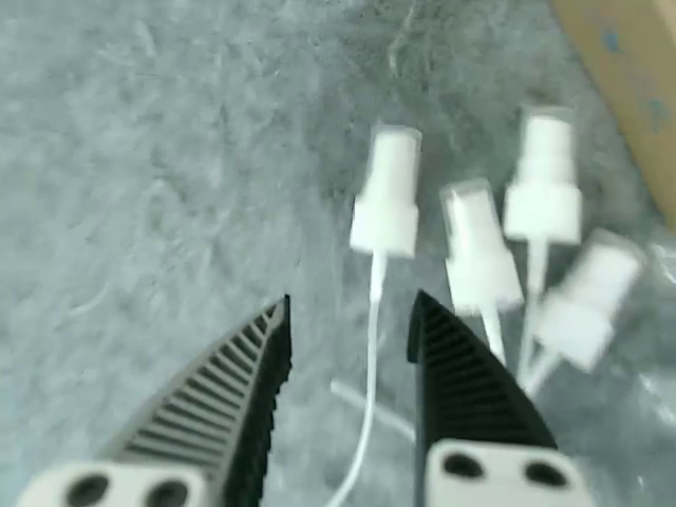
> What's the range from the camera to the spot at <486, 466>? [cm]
7.3 cm
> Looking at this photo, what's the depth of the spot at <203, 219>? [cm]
18.9 cm
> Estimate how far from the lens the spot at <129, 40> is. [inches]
7.4 in
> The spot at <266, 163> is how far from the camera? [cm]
18.4 cm
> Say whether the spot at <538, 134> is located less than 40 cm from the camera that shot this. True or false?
True
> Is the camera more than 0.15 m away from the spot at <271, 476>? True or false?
True
